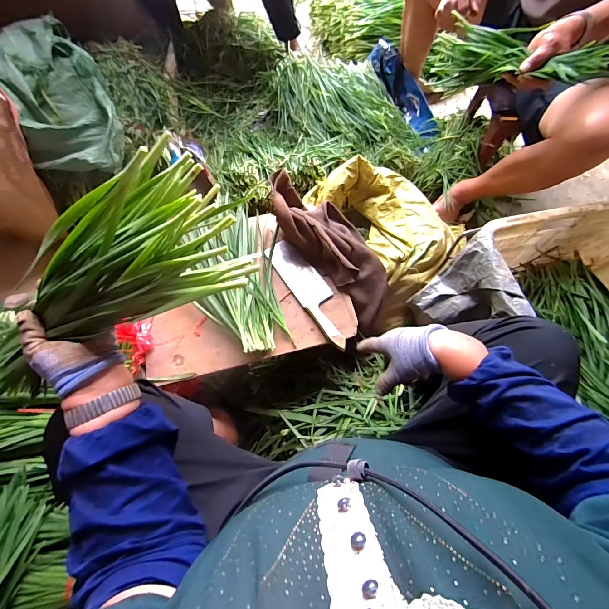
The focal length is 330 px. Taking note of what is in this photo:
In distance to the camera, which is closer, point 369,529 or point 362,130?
point 369,529

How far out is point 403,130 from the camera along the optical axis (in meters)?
1.18

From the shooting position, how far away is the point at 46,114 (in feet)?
2.74

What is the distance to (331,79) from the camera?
1137 millimetres

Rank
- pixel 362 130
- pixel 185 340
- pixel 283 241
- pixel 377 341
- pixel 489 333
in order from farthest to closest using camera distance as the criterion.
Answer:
pixel 362 130
pixel 283 241
pixel 185 340
pixel 489 333
pixel 377 341

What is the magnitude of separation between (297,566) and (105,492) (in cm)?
22.8

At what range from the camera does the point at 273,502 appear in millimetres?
302

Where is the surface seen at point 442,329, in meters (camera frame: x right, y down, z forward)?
(0.186, 0.033, 0.443)

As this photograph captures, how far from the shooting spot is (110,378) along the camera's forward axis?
0.38m

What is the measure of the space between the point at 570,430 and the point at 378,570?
0.26 metres

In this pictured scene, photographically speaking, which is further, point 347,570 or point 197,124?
point 197,124

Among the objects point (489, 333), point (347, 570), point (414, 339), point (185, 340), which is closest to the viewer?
point (347, 570)

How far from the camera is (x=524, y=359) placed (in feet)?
1.62

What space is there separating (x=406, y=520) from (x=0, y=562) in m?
0.74

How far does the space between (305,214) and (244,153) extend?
0.57m

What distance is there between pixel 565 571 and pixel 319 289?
1.828 feet

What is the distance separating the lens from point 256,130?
1239mm

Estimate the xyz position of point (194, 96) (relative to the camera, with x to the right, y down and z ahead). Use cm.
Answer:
(-41.4, -78.5, 120.0)

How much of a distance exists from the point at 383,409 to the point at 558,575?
523 mm

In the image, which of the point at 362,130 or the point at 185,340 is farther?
the point at 362,130

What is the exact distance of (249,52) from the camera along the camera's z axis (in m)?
1.23

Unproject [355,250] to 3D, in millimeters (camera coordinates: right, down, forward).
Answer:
(112, -119, 708)

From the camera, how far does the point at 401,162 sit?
1092 millimetres
